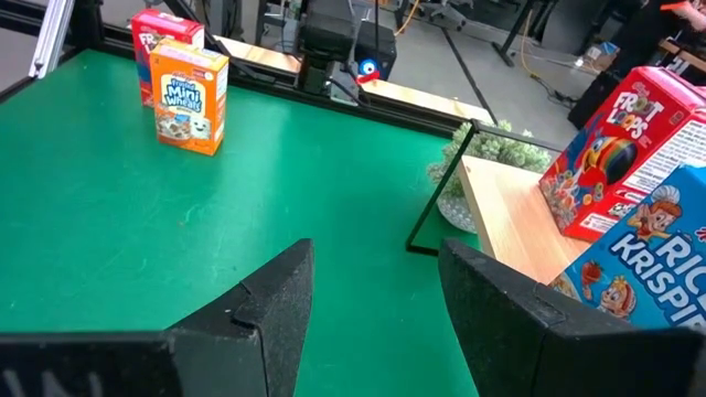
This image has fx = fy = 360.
**Compare the blue box located at (635, 276) and the pink-red box located at (641, 137): which is nearer the fingertips?
A. the blue box B. the pink-red box**
A

